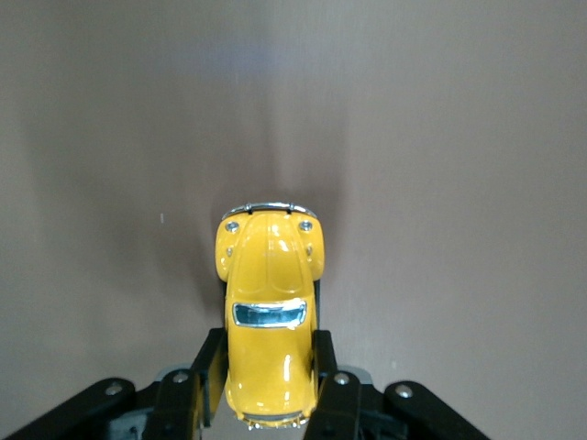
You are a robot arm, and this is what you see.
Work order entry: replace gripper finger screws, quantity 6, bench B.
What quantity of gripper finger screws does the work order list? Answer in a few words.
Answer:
6 screws
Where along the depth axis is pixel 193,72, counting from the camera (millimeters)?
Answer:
About 147mm
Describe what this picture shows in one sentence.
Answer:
A yellow toy car is held between two black gripper fingers above a plain greyish surface.
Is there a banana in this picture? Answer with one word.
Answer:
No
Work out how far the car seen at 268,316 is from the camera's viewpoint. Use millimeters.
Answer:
About 142mm
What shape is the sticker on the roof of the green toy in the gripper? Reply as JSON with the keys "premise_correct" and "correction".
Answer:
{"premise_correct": false, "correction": "The toy in the gripper is yellow, not green, and no sticker is visible on its roof."}
